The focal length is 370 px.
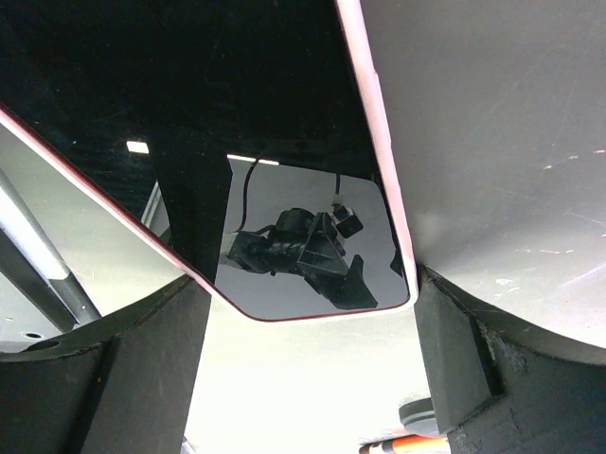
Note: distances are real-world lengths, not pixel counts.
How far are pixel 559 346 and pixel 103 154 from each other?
0.11 meters

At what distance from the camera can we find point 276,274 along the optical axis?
0.452 ft

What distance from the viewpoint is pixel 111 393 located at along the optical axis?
74mm

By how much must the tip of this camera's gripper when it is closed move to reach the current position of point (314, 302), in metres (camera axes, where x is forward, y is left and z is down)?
(0.002, -0.002, 0.011)

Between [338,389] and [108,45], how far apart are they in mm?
287

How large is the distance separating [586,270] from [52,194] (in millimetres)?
195

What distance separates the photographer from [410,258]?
0.13 m

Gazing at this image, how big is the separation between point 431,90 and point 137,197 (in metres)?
0.09

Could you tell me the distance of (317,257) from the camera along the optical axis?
129 mm

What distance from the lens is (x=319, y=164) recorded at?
9.8 centimetres

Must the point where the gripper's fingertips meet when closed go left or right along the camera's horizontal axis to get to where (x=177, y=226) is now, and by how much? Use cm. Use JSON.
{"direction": "left", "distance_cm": 4.3}

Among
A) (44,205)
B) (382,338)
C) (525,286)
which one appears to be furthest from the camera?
(382,338)

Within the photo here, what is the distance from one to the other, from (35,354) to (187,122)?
0.06 meters

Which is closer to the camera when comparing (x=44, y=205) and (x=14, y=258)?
(x=44, y=205)

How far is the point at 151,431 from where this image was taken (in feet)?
0.30

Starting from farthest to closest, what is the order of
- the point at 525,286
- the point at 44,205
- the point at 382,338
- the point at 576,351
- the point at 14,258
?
the point at 382,338 > the point at 525,286 > the point at 14,258 > the point at 44,205 > the point at 576,351

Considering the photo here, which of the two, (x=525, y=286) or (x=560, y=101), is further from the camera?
(x=525, y=286)

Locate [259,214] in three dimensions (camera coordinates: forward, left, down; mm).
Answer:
(113, 15, -4)

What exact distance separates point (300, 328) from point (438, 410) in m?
0.09

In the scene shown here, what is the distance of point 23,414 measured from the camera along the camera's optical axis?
5.6 cm

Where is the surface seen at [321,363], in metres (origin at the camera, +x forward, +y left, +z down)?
(0.242, -0.009, 0.089)

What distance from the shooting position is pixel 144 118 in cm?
8.7

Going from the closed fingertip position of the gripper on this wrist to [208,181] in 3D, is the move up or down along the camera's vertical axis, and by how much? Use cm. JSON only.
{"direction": "up", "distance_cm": 3.2}

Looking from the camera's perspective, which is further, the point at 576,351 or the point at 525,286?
the point at 525,286

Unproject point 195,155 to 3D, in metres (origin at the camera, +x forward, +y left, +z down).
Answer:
(0.096, 0.029, -0.019)

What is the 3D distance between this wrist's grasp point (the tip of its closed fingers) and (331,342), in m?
0.08

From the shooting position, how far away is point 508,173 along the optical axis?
0.10 m
